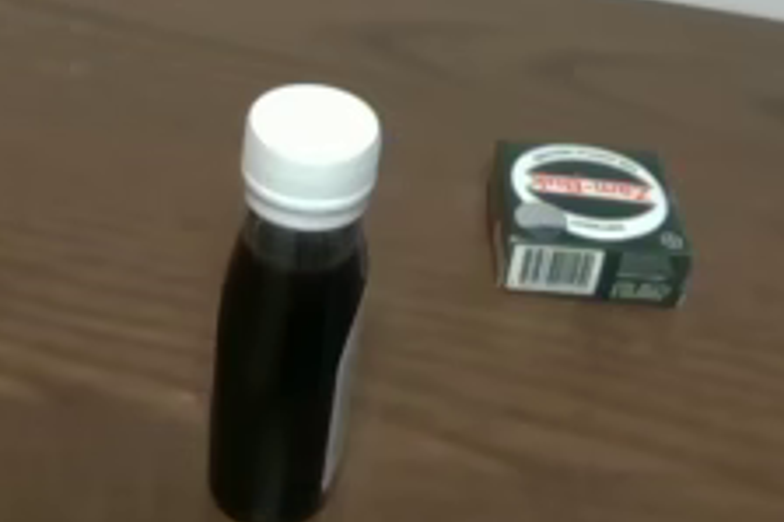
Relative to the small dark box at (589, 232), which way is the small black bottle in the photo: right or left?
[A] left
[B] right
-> A
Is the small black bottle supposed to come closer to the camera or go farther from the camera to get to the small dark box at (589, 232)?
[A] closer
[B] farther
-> B
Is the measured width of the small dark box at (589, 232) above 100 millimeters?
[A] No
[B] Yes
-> A
